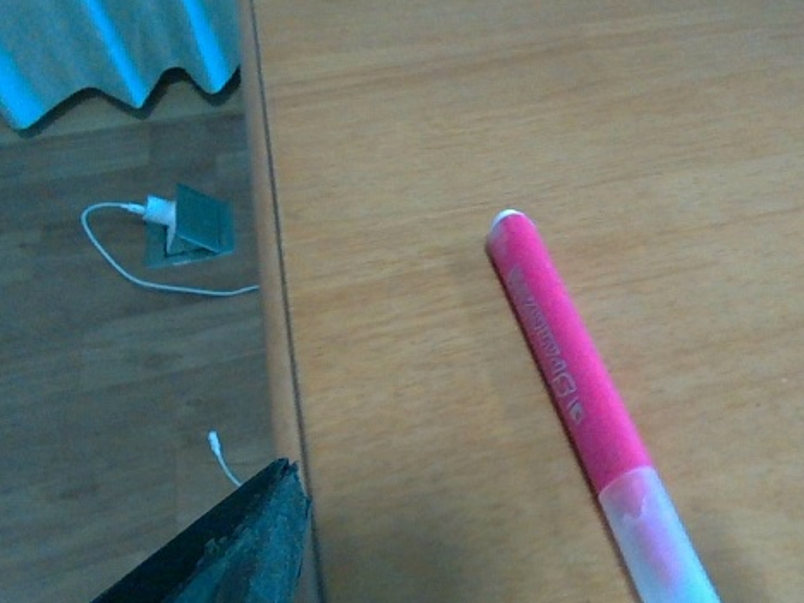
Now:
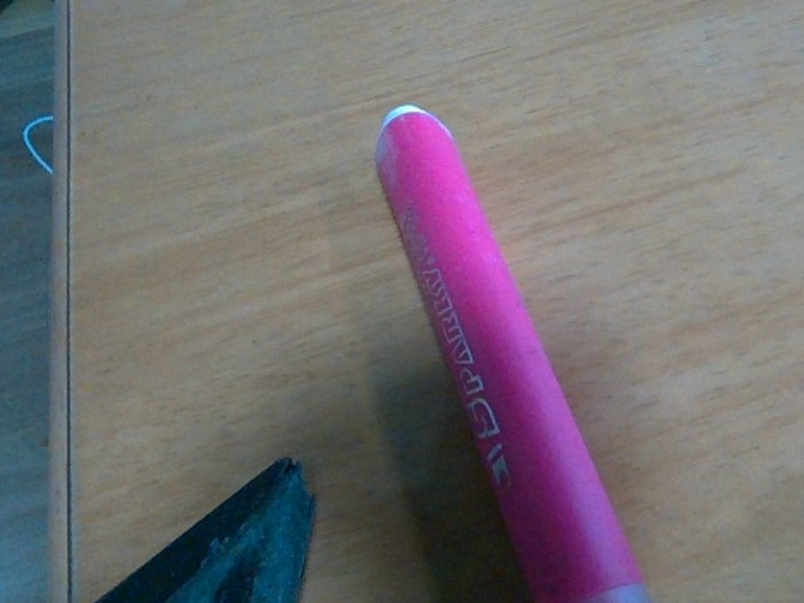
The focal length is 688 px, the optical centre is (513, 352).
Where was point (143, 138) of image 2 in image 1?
[327, 218]
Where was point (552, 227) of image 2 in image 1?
[598, 289]
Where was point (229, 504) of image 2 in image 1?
on the gripper
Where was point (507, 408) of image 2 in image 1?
[580, 377]
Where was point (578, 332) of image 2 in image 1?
[615, 349]
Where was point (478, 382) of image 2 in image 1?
[562, 364]
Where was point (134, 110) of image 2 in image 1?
[320, 200]
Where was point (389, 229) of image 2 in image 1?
[495, 283]
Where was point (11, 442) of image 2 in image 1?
[33, 491]
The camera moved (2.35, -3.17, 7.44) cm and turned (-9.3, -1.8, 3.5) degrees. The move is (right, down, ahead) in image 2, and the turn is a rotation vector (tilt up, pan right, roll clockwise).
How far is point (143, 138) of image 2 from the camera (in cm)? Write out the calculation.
Match in image 1: (327, 218)
Lens distortion: small
Corrected for the turn = (327, 218) rotated by (9.3, 1.8, -3.5) degrees = (331, 111)
Disparity in x = 331 - 143 = 188 px
Pixels from centre = 331 - 513 = -182 px
Depth = (focal length * move right - pixels from centre * move ahead) / disparity = (688 * 2.35 - (-182) * 7.44) / 188 = (1616.8 - (-1354.08)) / 188 = 2970.88 / 188 = 15.8 cm
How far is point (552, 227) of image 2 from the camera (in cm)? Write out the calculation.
Match in image 1: (598, 289)
Lens distortion: small
Corrected for the turn = (598, 289) rotated by (9.3, 1.8, -3.5) degrees = (615, 167)
Disparity in x = 615 - 552 = 63 px
Pixels from centre = 615 - 513 = 102 px
Depth = (focal length * move right - pixels from centre * move ahead) / disparity = (688 * 2.35 - 102 * 7.44) / 63 = (1616.8 - 758.88) / 63 = 857.92 / 63 = 13.6 cm
